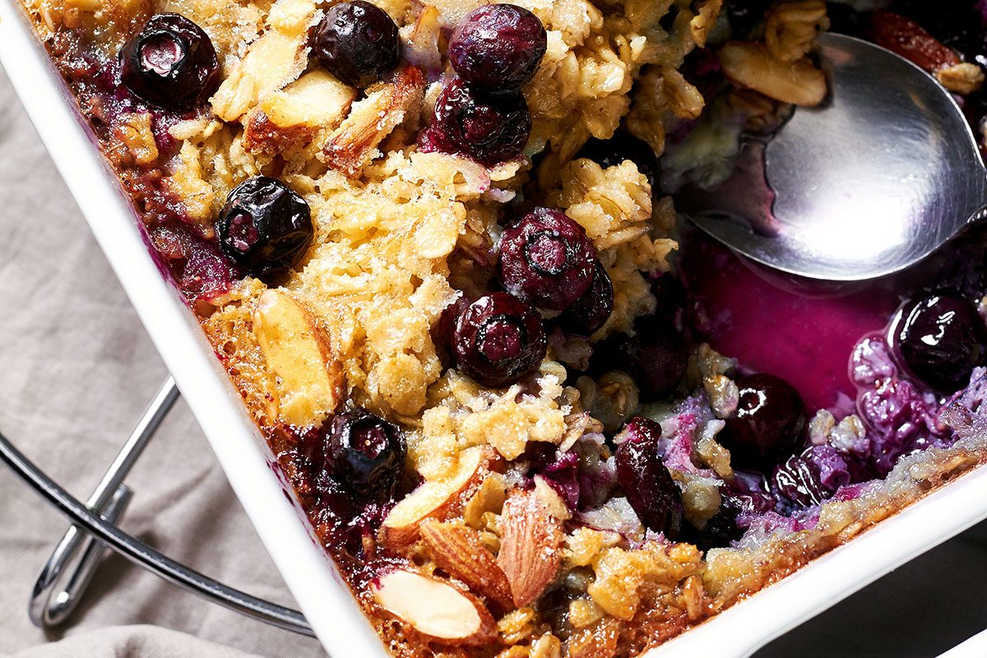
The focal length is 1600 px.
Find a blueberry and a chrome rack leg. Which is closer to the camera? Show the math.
Blueberry: pixel (648, 479), depth ≈ 22.6 cm
Chrome rack leg: pixel (104, 507), depth ≈ 29.8 cm
Compare the depths: 22.6 < 29.8
Answer: blueberry
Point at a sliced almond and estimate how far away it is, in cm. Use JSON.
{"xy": [298, 359], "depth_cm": 22.0}
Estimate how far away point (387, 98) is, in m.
0.231
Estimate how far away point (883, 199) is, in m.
0.272
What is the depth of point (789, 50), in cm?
27.0
